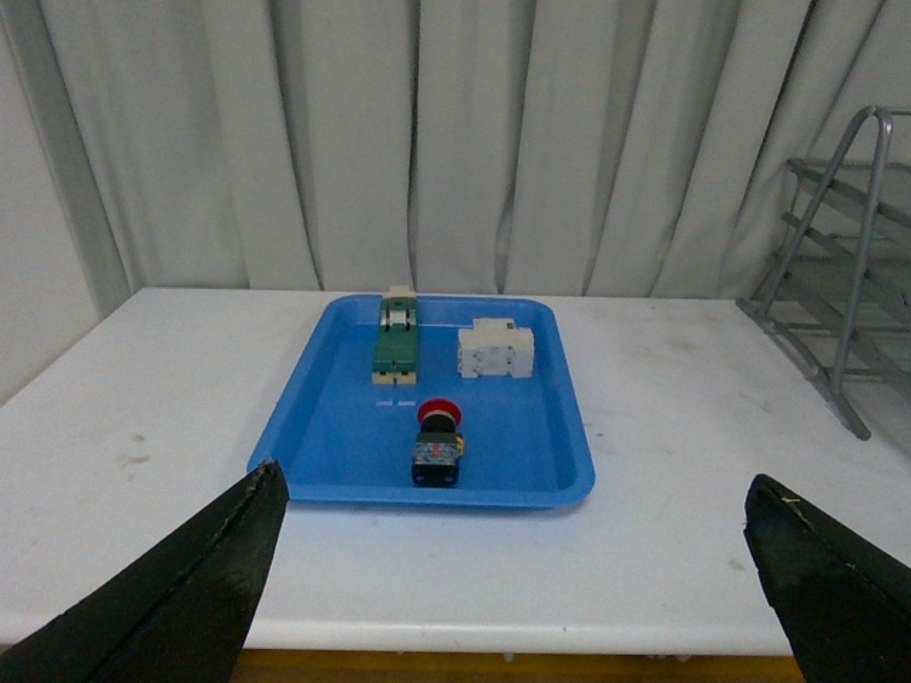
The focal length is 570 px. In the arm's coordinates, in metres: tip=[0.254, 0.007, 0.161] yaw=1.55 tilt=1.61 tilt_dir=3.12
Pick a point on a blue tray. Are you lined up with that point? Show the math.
Blue tray: at (554, 411)
Spot straight below the gripper: below the image
Error right in the image ≈ 0.089 m
Error up in the image ≈ 0.357 m
Image right, in the arm's axes = (cos(yaw), sin(yaw)) = (cos(1.55), sin(1.55)) = (0.021, 1.000)
Image up, in the arm's axes = (-sin(yaw), cos(yaw)) = (-1.000, 0.021)
Move = error right × image right + error up × image up = 0.089 × (0.021, 1.000) + 0.357 × (-1.000, 0.021) = (-0.355, 0.096) m
New position = tip + move = (0.254, 0.007) + (-0.355, 0.096) = (-0.101, 0.103) m
Length of the move = √((-0.355)² + 0.096²) = 0.368 m
Lined up (within 0.02 m)? 0.368 ≥ 0.02, so no
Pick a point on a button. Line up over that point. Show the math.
Button: at (436, 441)
Spot straight below the gripper: below the image
Error right in the image ≈ -0.018 m
Error up in the image ≈ 0.290 m
Image right, in the arm's axes = (cos(yaw), sin(yaw)) = (cos(1.55), sin(1.55)) = (0.021, 1.000)
Image up, in the arm's axes = (-sin(yaw), cos(yaw)) = (-1.000, 0.021)
Move = error right × image right + error up × image up = -0.018 × (0.021, 1.000) + 0.290 × (-1.000, 0.021) = (-0.290, -0.012) m
New position = tip + move = (0.254, 0.007) + (-0.290, -0.012) = (-0.036, -0.005) m
Length of the move = √((-0.290)² + (-0.012)²) = 0.290 m
Lined up before the move (within 0.02 m)? 0.290 ≥ 0.02, so no
